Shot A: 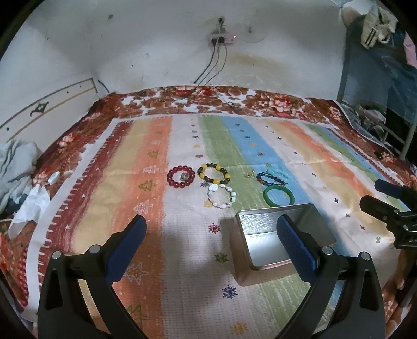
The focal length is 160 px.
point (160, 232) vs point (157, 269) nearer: Point (157, 269)
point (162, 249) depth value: 0.223 m
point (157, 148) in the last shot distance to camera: 0.475 m
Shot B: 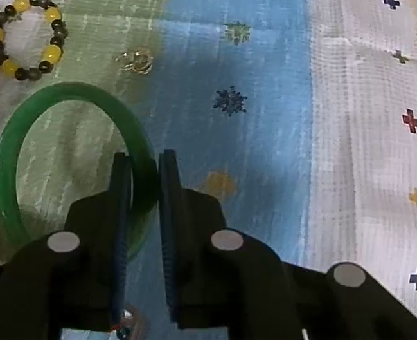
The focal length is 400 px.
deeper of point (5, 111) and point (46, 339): Point (5, 111)
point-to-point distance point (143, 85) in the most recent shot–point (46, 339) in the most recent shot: 0.233 m
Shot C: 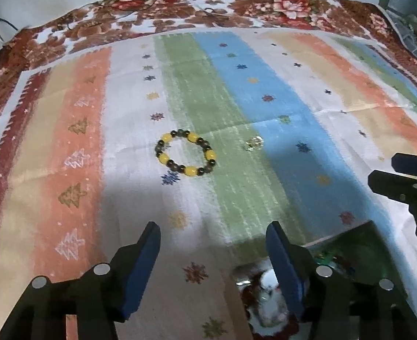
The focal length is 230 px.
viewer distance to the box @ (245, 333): 0.163 m
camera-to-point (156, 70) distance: 0.426 m
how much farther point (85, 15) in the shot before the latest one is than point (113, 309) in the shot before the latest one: 0.217 m
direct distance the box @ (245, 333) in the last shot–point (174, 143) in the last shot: 0.246 m
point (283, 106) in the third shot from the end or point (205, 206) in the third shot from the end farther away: Point (283, 106) in the third shot from the end
